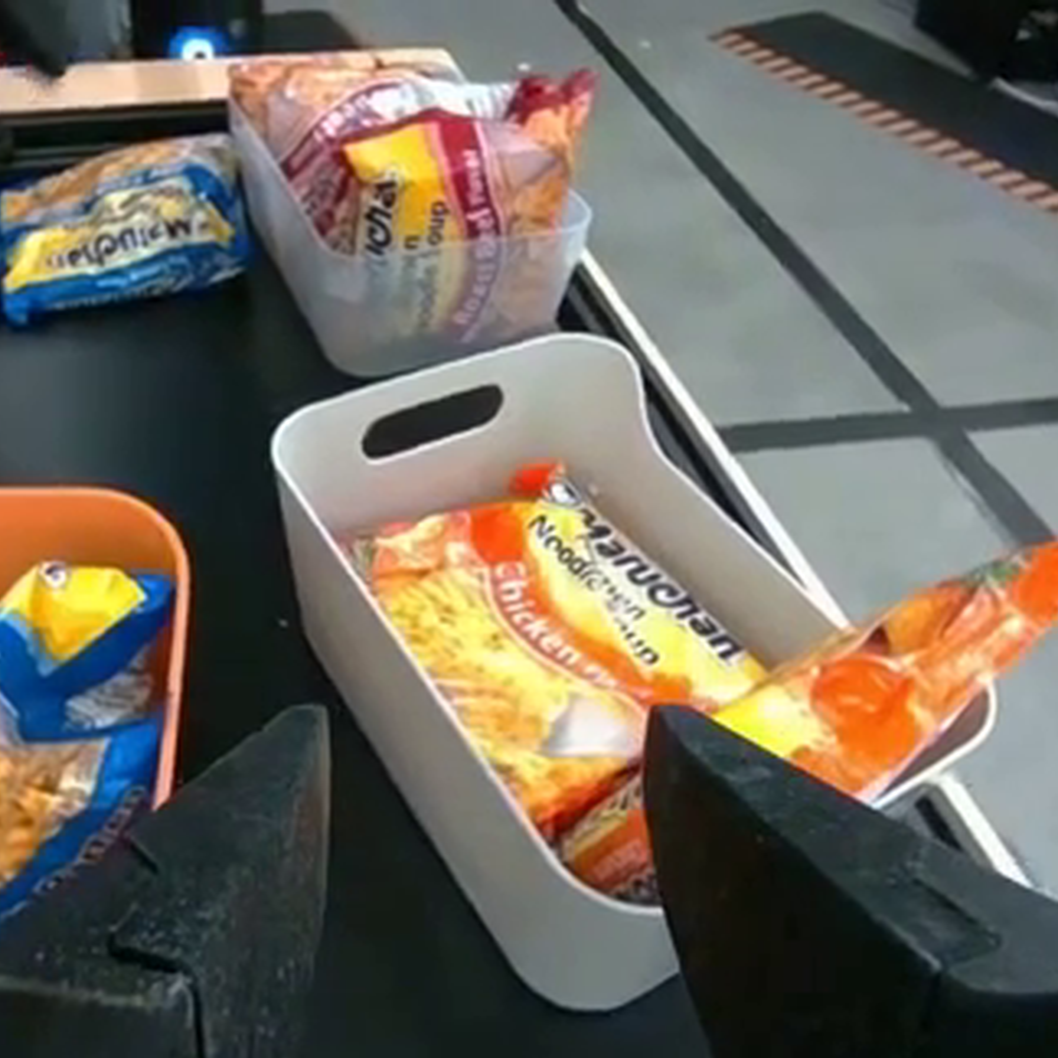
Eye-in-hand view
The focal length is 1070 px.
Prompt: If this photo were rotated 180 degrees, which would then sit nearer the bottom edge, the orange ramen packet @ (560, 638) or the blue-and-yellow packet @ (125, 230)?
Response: The blue-and-yellow packet

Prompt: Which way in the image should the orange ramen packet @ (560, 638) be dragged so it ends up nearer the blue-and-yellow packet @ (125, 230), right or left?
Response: Left

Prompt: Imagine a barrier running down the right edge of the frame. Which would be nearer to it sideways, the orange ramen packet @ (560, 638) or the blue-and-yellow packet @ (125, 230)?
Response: The orange ramen packet

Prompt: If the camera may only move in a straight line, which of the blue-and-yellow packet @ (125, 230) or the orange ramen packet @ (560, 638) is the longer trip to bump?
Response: The blue-and-yellow packet

